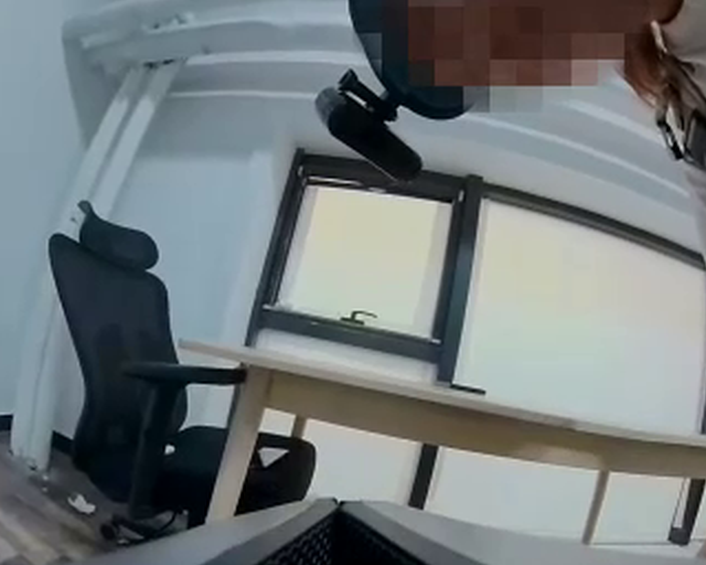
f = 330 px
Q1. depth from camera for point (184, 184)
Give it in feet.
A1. 4.8 ft

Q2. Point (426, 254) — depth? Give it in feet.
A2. 5.5 ft

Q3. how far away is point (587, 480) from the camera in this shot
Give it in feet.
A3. 4.2 ft

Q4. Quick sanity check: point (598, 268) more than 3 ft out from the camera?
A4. yes

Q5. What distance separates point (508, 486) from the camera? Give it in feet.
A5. 4.3 ft

